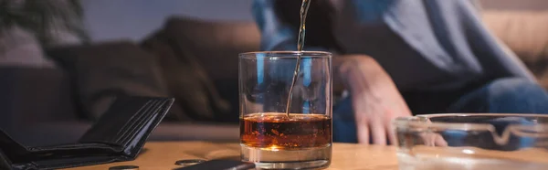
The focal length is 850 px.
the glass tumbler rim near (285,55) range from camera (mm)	743
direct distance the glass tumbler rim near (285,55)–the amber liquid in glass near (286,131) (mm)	68
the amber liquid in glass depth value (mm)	728
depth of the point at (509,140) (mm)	673
